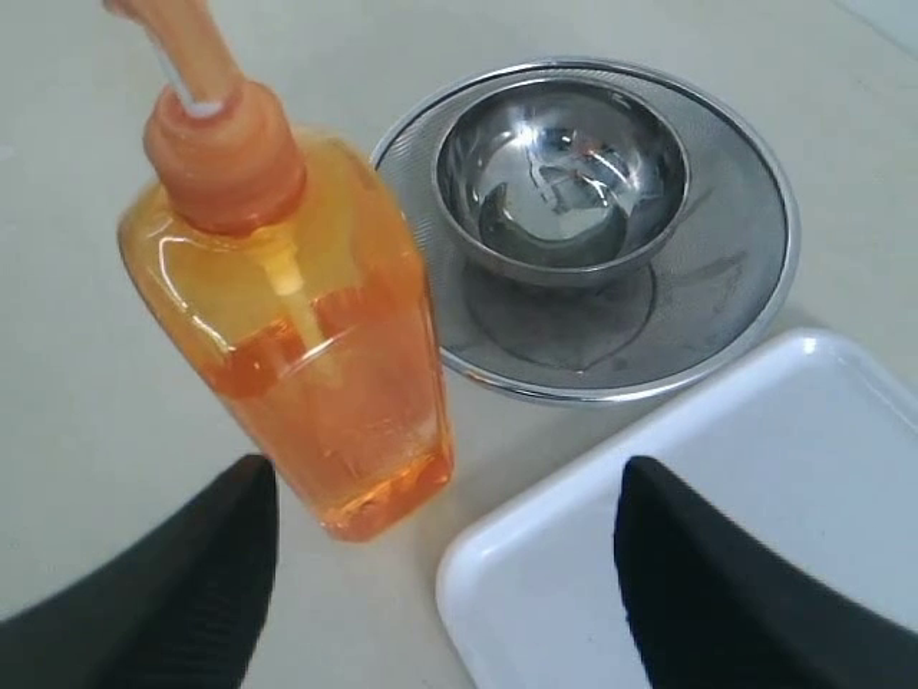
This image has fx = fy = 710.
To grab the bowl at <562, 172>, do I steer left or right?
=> right
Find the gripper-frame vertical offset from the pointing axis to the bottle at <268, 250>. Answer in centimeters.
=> 2.1 cm up
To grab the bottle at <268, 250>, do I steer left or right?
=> left
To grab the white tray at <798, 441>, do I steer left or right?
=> right
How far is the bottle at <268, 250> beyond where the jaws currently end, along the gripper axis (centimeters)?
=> about 8.7 cm
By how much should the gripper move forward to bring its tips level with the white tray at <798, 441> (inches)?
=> about 8.4 in
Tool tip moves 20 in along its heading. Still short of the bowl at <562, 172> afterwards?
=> no
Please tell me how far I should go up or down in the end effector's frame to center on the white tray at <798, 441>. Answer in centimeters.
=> 11.3 cm down
